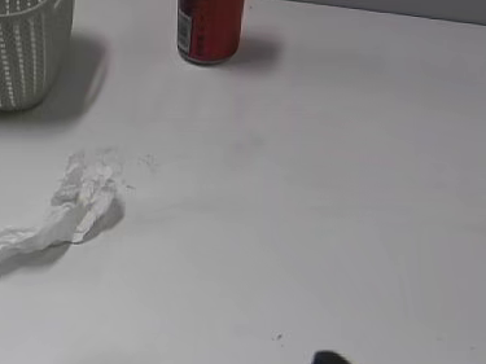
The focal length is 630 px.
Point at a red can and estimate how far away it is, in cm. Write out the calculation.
Location: (211, 13)
Opposite edges: (178, 26), (240, 26)
Apparent size = 240 − 178 = 62 px
Physical size ≈ 5.3 cm
Distance from the camera = focal length × physical size ÷ apparent size = 630 × 5.3 ÷ 62 = 53.9 cm
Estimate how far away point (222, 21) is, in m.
0.535
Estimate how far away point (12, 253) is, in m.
0.413
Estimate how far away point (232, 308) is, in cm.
39.7
